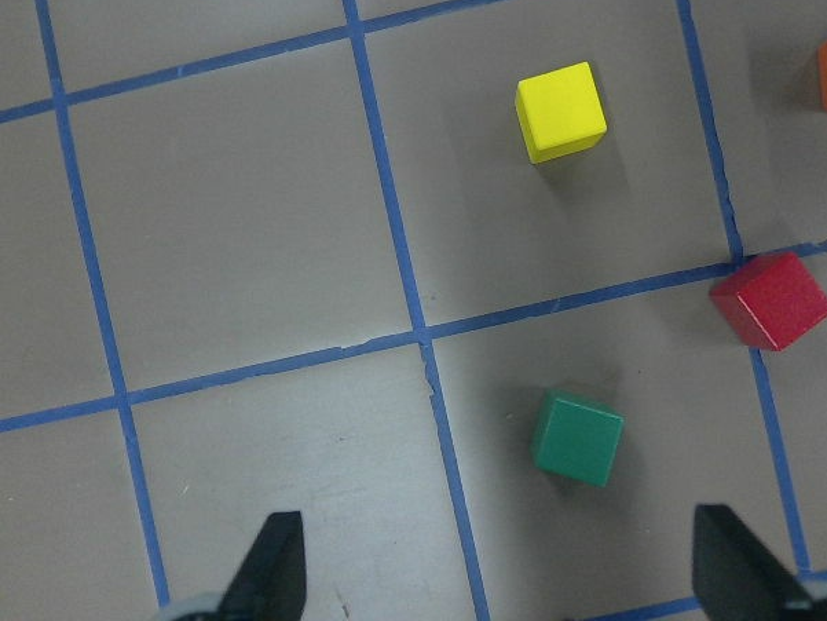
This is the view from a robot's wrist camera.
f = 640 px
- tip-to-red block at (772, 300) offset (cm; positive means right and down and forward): +20.3, -2.2, +26.8
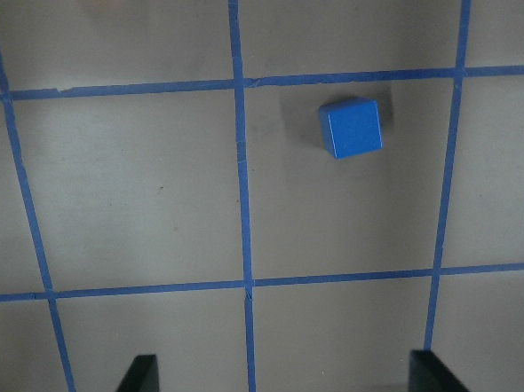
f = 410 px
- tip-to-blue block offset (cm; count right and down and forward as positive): +8.5, -11.9, +26.1
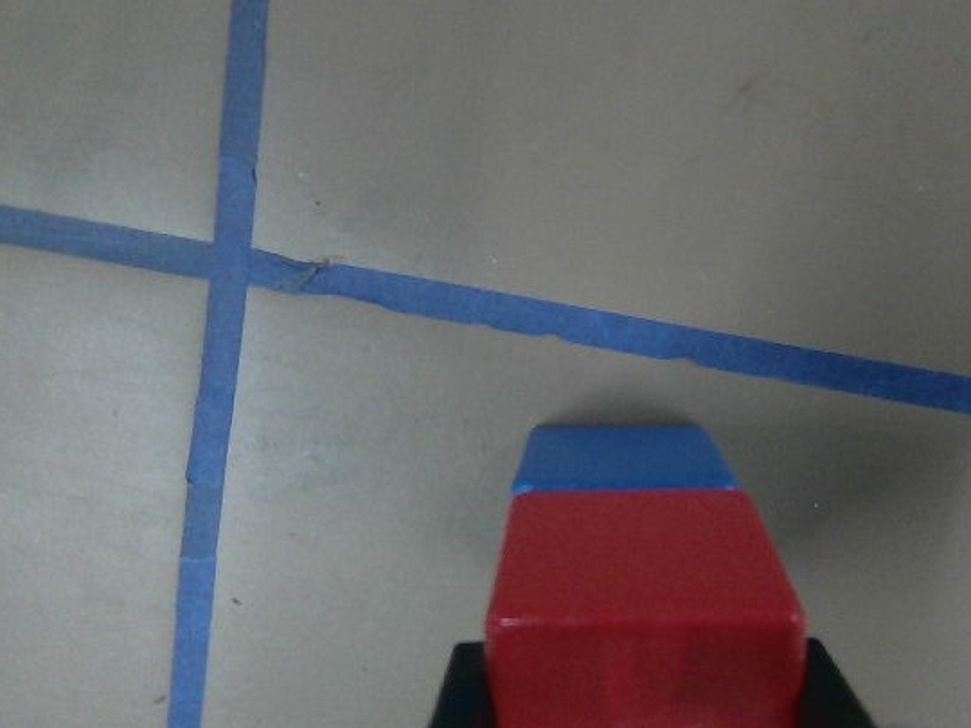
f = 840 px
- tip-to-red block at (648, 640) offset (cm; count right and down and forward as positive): +0.0, -1.9, -2.2
